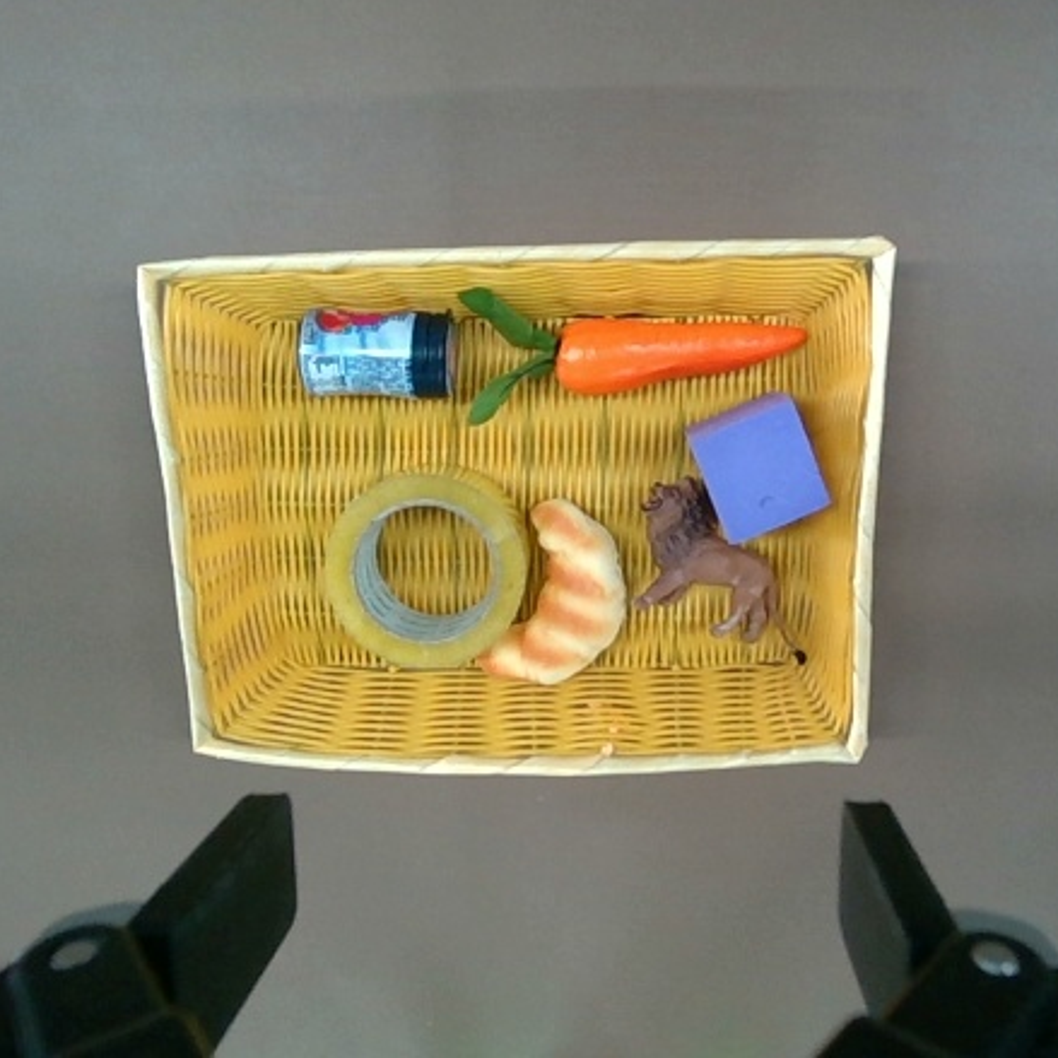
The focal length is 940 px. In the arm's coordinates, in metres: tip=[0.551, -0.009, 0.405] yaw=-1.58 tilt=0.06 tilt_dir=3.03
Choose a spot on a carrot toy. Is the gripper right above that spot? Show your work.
Carrot toy: at (601, 357)
Spot straight below the gripper: (617, 464)
Gap right in the picture ≈ -0.007 m
Gap up in the picture ≈ 0.065 m
Picture right, in the arm's axes = (cos(yaw), sin(yaw)) = (cos(-1.58), sin(-1.58)) = (-0.009, -1.000)
Picture up, in the arm's axes = (-sin(yaw), cos(yaw)) = (1.000, -0.009)
Move = gap right × picture right + gap up × picture up = -0.007 × (-0.009, -1.000) + 0.065 × (1.000, -0.009) = (0.065, 0.006) m
Target = tip + move = (0.551, -0.009) + (0.065, 0.006) = (0.616, -0.003) m
Length of the move = √(0.065² + 0.006²) = 0.065 m
Lined up (within 0.02 m)? 0.065 ≥ 0.02, so no
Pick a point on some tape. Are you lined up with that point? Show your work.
Tape: at (408, 637)
Spot straight below the gripper: (617, 464)
Gap right in the picture ≈ -0.118 m
Gap up in the picture ≈ -0.090 m
Picture right, in the arm's axes = (cos(yaw), sin(yaw)) = (cos(-1.58), sin(-1.58)) = (-0.009, -1.000)
Picture up, in the arm's axes = (-sin(yaw), cos(yaw)) = (1.000, -0.009)
Move = gap right × picture right + gap up × picture up = -0.118 × (-0.009, -1.000) + (-0.090) × (1.000, -0.009) = (-0.089, 0.119) m
Target = tip + move = (0.551, -0.009) + (-0.089, 0.119) = (0.462, 0.110) m
Length of the move = √((-0.089)² + 0.119²) = 0.149 m
Lined up (within 0.02 m)? 0.149 ≥ 0.02, so no
